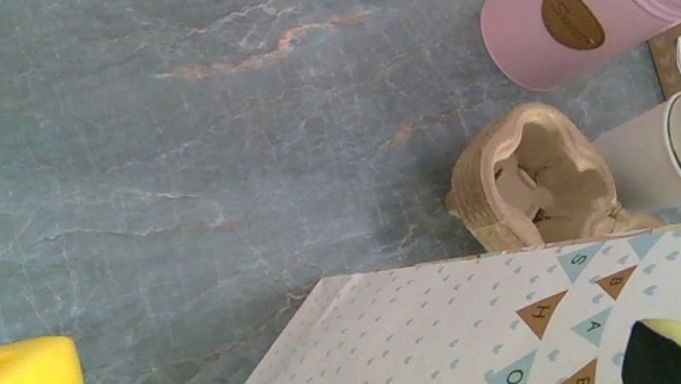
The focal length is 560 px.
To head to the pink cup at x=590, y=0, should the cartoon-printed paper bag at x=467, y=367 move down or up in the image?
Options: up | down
up
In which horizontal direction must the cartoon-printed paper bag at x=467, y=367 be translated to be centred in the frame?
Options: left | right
left
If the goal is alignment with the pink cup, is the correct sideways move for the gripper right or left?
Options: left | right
right
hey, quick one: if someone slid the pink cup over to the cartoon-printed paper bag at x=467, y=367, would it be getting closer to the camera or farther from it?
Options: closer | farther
closer
